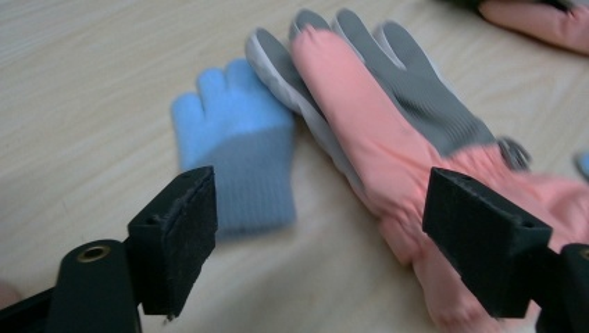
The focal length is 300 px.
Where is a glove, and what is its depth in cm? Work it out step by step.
Location: (234, 124)
Opposite edges: (179, 157), (292, 139)
Size in pixels = √((292 - 179)² + (157 - 139)²) = 114 px
Physical size ≈ 6.9 cm
Depth = focal length × physical size / size in pixels = 300 × 6.9 / 114 = 18.2 cm
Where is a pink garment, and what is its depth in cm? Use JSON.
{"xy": [393, 156], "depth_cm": 14.0}
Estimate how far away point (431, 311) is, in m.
0.120
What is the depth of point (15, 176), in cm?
17.7
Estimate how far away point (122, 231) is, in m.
0.162
